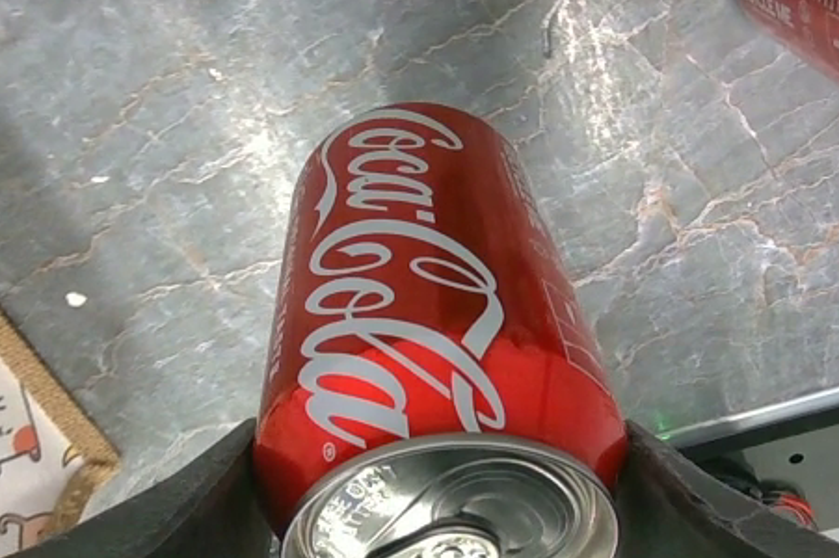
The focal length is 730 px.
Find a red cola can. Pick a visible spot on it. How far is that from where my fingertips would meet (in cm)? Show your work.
Where the fingertips would meet: pixel (444, 445), depth: about 14.9 cm
Red cola can: pixel (443, 443), depth: about 10.1 cm
Ahead = object depth - fingertip depth = 10.1 - 14.9 = -4.8 cm
Right of the fingertips: about 0.0 cm
Down from the fingertips: about -0.6 cm
Straight-line distance = sqrt(ahead^2 + right^2 + down^2) = sqrt((-4.8)^2 + 0.0^2 + (-0.6)^2) = 4.8 cm
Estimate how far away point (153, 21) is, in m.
0.22
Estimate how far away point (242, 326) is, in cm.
29.1
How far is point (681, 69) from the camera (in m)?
0.23
